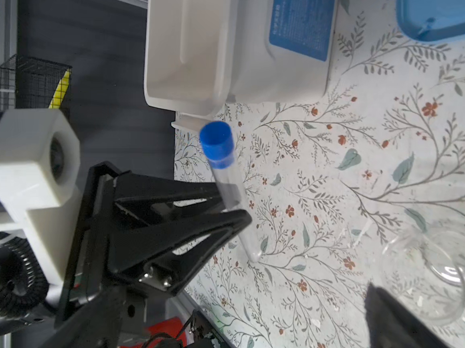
**Say how the jaws should travel, in their own frame, to arrive at the tube at [215, 136]. Reply in plain English.**
To land the fingertips on the tube at [215, 136], translate the gripper 1.1 cm to the left, 3.5 cm up and 5.3 cm forward.

